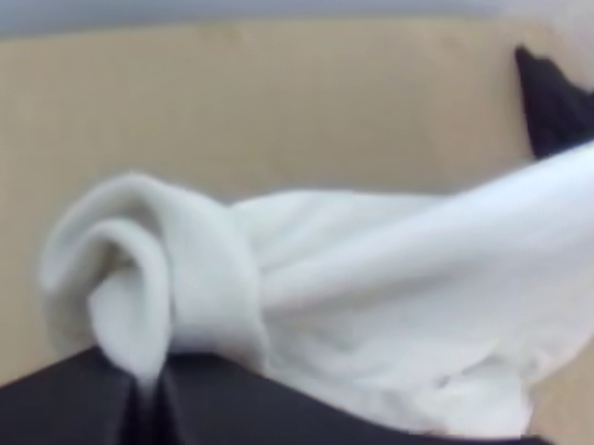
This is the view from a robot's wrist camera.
Between pixel (44, 405) and pixel (201, 89), how far is it? Answer in centimetres.
45.1 centimetres
In the actual world, pixel (193, 182) is how far from pixel (545, 403)? Answer in centimetres.
40.4 centimetres
From where this photo was taken, how far away is pixel (435, 11)? Answer in centimetres.
83.0 centimetres
Work out which of pixel (44, 405) and pixel (193, 182) is closer to the camera.
pixel (44, 405)
How far is pixel (55, 208) from where the picture was taken? Answer in centimetres.
38.8 centimetres
50 centimetres: is pixel (498, 121) farther than that from the camera? (Y/N)
Y
pixel (545, 403) further than 100 centimetres from cam
(Y/N)
N
